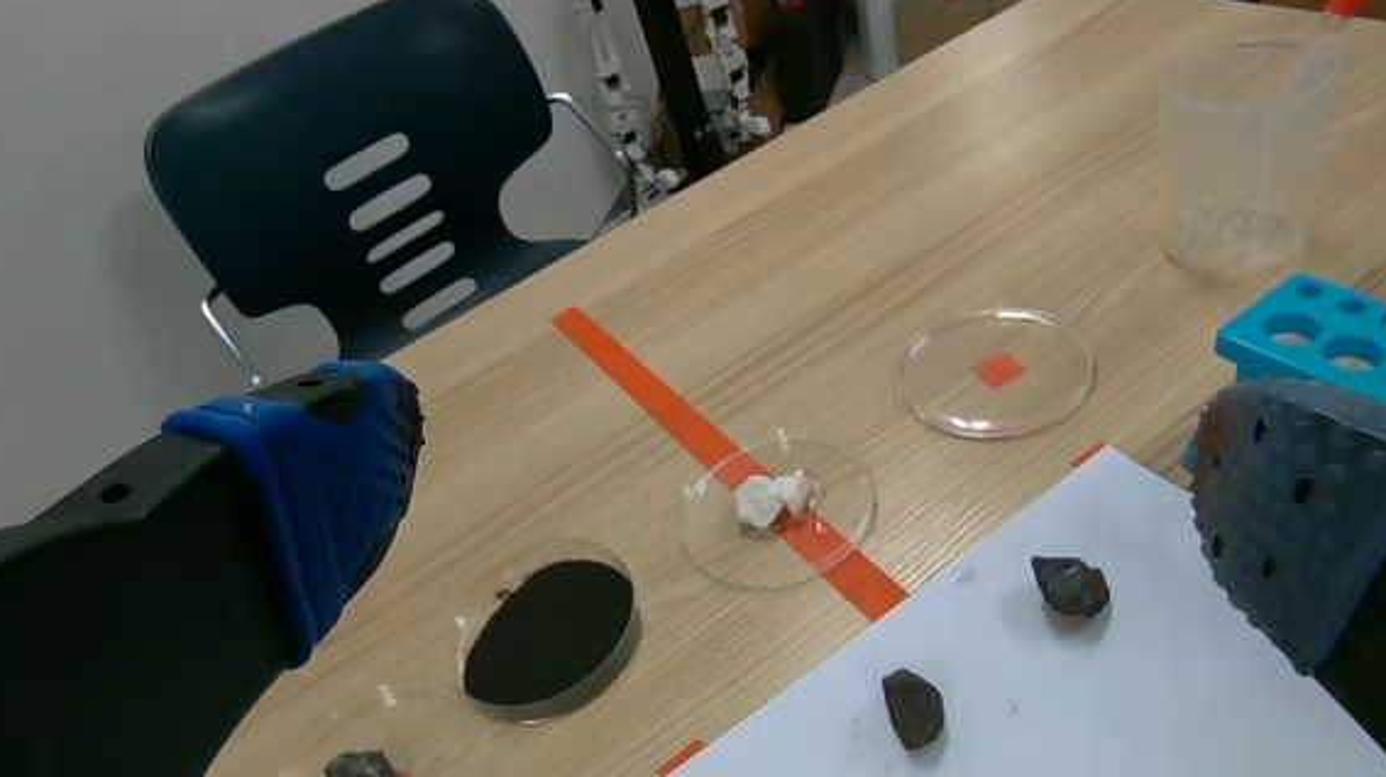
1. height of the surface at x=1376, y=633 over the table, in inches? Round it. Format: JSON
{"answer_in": 10}
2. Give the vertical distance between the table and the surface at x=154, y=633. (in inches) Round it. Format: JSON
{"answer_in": 11}
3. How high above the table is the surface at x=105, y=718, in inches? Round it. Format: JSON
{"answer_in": 11}
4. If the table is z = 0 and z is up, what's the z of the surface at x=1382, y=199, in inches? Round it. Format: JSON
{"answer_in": 0}
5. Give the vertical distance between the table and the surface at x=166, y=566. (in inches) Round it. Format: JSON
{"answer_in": 11}
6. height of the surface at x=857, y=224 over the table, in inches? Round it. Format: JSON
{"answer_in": 0}
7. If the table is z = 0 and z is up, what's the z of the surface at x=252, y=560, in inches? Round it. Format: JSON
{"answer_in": 11}
